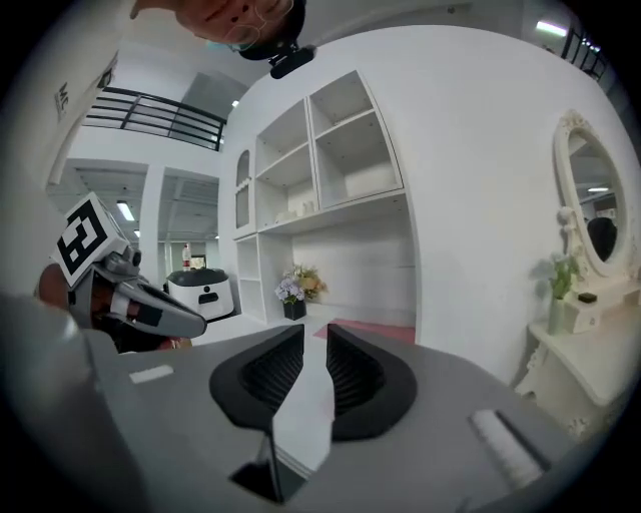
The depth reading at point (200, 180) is 1677 mm.
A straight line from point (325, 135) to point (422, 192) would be 410 mm long.
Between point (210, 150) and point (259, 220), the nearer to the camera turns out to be point (259, 220).
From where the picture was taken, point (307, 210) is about 647 mm away.
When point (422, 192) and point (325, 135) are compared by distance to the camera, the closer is point (422, 192).
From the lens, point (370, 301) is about 656 mm away.
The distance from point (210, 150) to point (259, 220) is 1946 mm.
